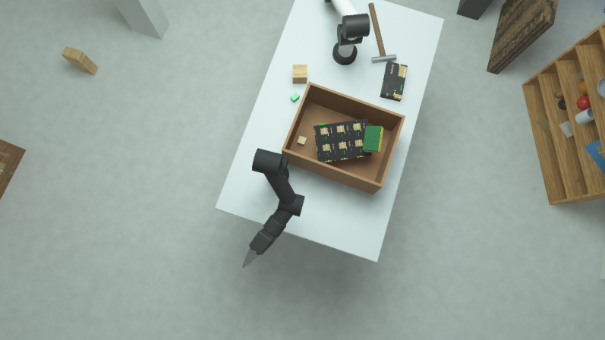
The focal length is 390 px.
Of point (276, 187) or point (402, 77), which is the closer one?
point (276, 187)

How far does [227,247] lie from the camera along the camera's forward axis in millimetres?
2329

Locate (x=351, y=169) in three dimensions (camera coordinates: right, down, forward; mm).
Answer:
(206, -2, 1613)

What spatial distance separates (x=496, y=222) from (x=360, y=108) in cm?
142.4

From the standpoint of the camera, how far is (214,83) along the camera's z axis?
101.15 inches

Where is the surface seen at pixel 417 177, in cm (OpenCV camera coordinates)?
(73.3, 4.6, 246.2)

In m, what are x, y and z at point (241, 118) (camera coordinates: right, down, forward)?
(-0.395, -0.333, 2.518)

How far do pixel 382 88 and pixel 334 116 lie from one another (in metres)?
0.24

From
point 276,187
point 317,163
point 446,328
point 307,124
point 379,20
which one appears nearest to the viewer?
point 276,187

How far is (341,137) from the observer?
1.53m

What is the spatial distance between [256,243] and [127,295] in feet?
4.70

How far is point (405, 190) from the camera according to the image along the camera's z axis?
244.0 centimetres

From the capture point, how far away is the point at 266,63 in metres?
2.61

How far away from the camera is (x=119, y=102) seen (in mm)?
2520

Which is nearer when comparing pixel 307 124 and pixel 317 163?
pixel 317 163

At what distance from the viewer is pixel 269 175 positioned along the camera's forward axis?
1.16m

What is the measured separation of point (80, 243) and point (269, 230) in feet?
5.32

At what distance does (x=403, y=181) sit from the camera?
2454 millimetres

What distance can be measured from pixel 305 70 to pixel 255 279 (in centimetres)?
128.5

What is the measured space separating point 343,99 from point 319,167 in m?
0.29

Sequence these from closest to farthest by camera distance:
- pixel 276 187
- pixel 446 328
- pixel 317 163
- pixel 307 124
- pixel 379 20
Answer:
pixel 276 187 < pixel 317 163 < pixel 307 124 < pixel 379 20 < pixel 446 328

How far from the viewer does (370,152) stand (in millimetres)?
1541

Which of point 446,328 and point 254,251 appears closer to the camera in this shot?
point 254,251
